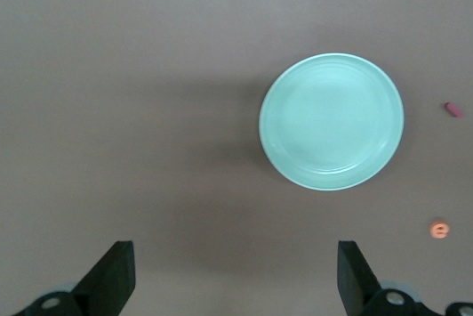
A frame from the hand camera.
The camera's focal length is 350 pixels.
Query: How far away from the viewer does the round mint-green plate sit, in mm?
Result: The round mint-green plate appears at a camera distance of 490 millimetres.
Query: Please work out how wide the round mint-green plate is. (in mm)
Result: The physical width of the round mint-green plate comes out to 197 millimetres.
